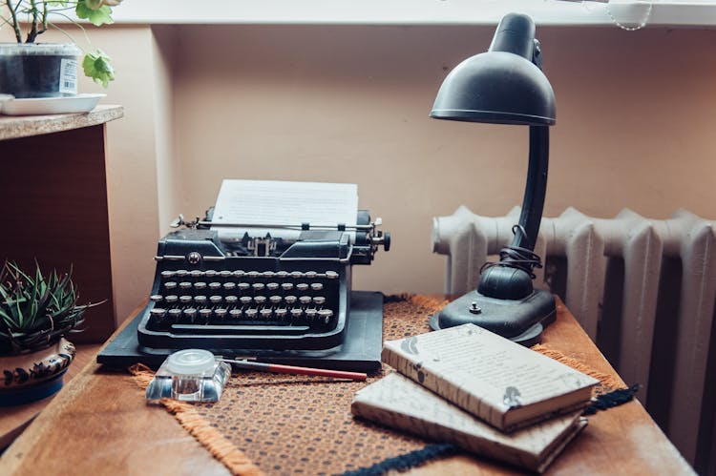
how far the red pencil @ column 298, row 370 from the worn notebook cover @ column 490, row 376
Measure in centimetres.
About 25 cm apart.
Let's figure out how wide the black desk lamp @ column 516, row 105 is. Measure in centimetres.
Something like 17 cm.
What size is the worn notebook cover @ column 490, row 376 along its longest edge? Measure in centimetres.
That's around 24 cm.
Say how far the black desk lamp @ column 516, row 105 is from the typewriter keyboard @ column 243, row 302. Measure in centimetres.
It comes to 42 cm.
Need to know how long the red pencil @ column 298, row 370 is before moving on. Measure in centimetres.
Around 18 cm long.
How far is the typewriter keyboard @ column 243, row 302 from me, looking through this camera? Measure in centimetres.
It's roughly 133 cm from the lens.
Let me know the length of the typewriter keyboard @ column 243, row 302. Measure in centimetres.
Somewhere around 24 cm.
